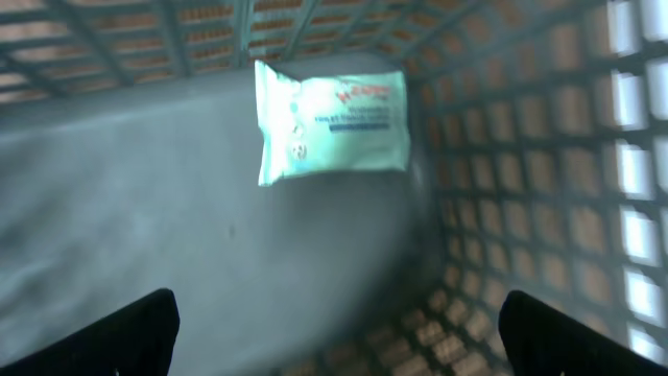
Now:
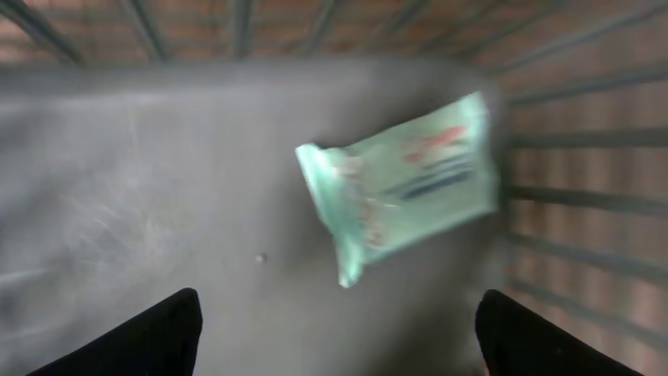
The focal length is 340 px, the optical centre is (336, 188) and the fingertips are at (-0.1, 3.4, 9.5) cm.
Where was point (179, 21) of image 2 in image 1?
[135, 58]
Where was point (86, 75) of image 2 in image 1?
[71, 106]
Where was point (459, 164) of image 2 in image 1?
[380, 115]
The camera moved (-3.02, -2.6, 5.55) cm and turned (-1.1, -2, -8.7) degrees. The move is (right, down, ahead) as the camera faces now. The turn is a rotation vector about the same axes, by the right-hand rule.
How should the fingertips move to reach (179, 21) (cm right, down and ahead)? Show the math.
Same point in image 1: (135, 58)
Lens distortion: small
Corrected for the turn = (135, 58) rotated by (1.1, 2, 8.7) degrees = (171, 25)
Disparity in x = 171 − 179 = -8 px, too small to triangulate
Depth by eye ≈ 12.8 cm
Right of the camera = (x − centre x) × depth ÷ focal length = (179 − 336) × 12.8 ÷ 340 = -5.9 cm
Down from the camera = (y − centre y) × depth ÷ focal length = (21 − 188) × 12.8 ÷ 340 = -6.3 cm
From the fingertips = (right, down, depth) − fingertips = (-5.9, -6.3, 12.8) − (-0.1, 3.4, 9.5) = (-5.8, -9.7, 3.3) cm
Between the fingers? no
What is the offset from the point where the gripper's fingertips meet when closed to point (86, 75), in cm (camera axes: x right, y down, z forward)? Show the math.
Same point in image 1: (71, 106)
Lens distortion: small, but there's too little parallax to triangulate reliably
Depth by eye ≈ 16.0 cm
Right of the camera ≈ -11.9 cm
Down from the camera ≈ -5.4 cm
From the fingertips = (right, down, depth) − fingertips = (-11.9, -5.4, 16.0) − (-0.1, 3.4, 9.5) = (-11.8, -8.8, 6.5) cm
Between the fingers? no
